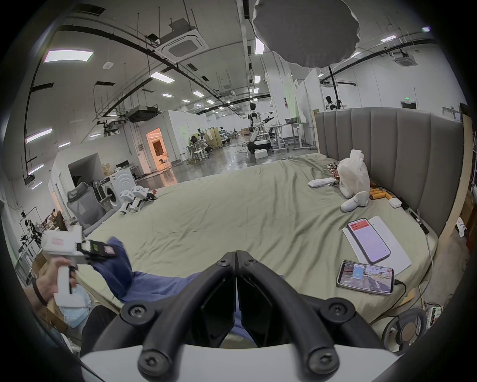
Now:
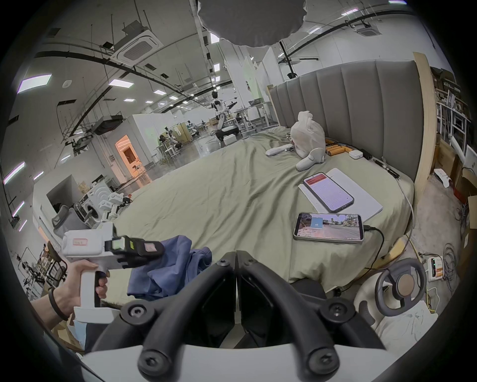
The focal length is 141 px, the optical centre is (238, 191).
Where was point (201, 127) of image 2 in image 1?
[232, 135]
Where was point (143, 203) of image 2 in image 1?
[169, 205]
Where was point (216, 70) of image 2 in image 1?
[256, 82]
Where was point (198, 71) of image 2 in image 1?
[237, 79]
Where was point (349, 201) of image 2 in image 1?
[387, 254]
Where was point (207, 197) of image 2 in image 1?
[246, 220]
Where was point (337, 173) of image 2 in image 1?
[379, 222]
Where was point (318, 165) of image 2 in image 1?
[361, 209]
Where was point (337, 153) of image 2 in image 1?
[378, 198]
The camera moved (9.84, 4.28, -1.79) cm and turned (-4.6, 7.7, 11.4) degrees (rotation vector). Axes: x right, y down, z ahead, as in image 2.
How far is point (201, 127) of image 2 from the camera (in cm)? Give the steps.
In image 1: (232, 135)
Lens distortion: too large to triangulate
Depth ≈ 638.4 cm
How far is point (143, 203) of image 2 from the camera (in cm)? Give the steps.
In image 1: (169, 205)
Lens distortion: too large to triangulate
Depth ≈ 79.7 cm
